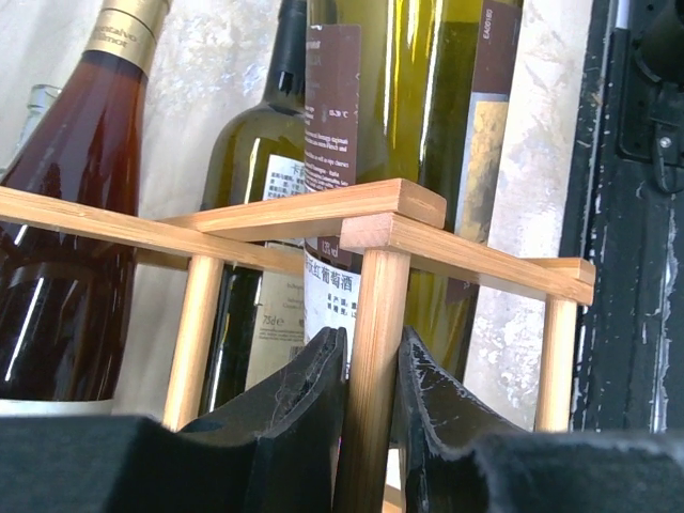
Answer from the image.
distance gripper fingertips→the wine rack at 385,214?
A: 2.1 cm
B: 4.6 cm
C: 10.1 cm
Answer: B: 4.6 cm
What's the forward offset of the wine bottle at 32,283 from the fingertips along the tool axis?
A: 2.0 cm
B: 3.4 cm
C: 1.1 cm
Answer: B: 3.4 cm
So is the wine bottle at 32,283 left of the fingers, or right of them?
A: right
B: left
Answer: B: left
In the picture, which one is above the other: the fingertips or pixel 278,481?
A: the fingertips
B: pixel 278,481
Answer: A: the fingertips
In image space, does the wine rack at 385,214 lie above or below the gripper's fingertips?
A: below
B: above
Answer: B: above
